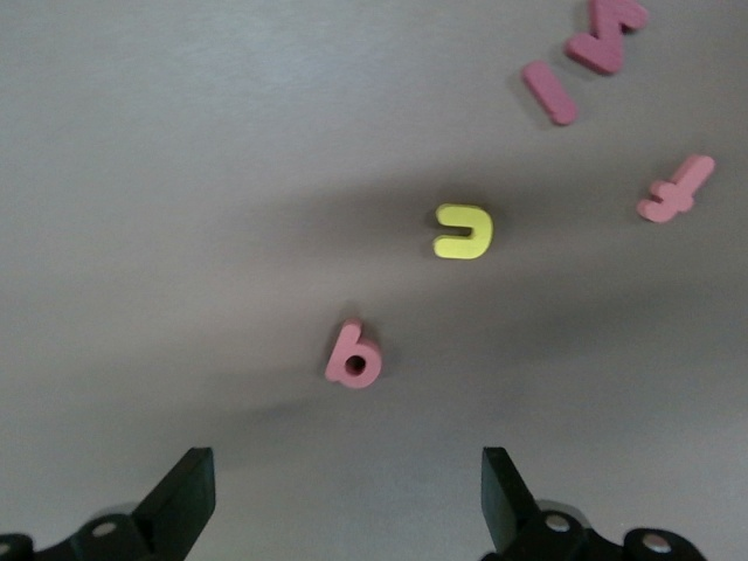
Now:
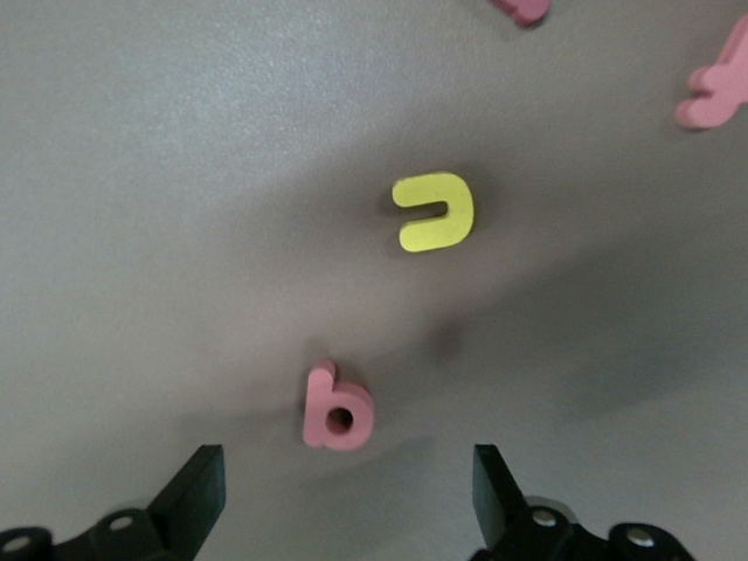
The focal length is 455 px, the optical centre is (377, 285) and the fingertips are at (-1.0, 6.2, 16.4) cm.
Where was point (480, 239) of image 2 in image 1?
[491, 258]
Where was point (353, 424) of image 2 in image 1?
[365, 370]
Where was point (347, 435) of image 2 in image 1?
[358, 377]
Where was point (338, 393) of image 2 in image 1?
[360, 345]
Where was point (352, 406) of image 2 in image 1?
[368, 357]
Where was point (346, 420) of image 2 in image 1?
[359, 365]
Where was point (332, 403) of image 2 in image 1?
[354, 352]
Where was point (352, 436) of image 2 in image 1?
[362, 378]
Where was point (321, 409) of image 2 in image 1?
[345, 355]
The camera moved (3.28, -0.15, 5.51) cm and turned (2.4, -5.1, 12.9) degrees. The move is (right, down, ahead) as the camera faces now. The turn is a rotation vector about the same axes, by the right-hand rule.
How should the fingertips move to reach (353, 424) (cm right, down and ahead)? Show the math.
Match in image 1: (365, 370)
Lens distortion: small
Corrected for the turn = (365, 370) rotated by (-2.4, 5.1, -12.9) degrees = (427, 386)
Disparity in x = 427 − 353 = 74 px
Pixels from centre = 427 − 377 = 50 px
Depth = (focal length × move right − pixels from centre × move ahead) / disparity = (455 × 3.28 − 50 × 5.51) / 74 = (1492.4 − 275.5) / 74 = 1216.9 / 74 = 16.4 cm
Right of the camera = (x − centre x) × depth / focal length = (353 − 377) × 16.4 / 455 = -0.9 cm
Down from the camera = (y − centre y) × depth / focal length = (424 − 285) × 16.4 / 455 = 5.0 cm
Offset = (right, down, depth) − fingertips = (-0.9, 5.0, 16.4) − (-1.0, 6.2, 16.4) = (0.1, -1.2, 0.0) cm
Between the fingers? maybe
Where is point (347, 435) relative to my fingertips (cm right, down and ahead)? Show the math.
Match in image 1: (358, 377)
Lens distortion: small
Corrected for the turn = (358, 377) rotated by (-2.4, 5.1, -12.9) degrees = (422, 394)
Disparity in x = 422 − 347 = 75 px
Pixels from centre = 422 − 377 = 45 px
Depth = (focal length × move right − pixels from centre × move ahead) / disparity = (455 × 3.28 − 45 × 5.51) / 75 = (1492.4 − 247.95) / 75 = 1244.45 / 75 = 16.6 cm
Right of the camera = (x − centre x) × depth / focal length = (347 − 377) × 16.6 / 455 = -1.1 cm
Down from the camera = (y − centre y) × depth / focal length = (435 − 285) × 16.6 / 455 = 5.5 cm
Offset = (right, down, depth) − fingertips = (-1.1, 5.5, 16.6) − (-1.0, 6.2, 16.4) = (-0.1, -0.7, 0.2) cm
Between the fingers? yes
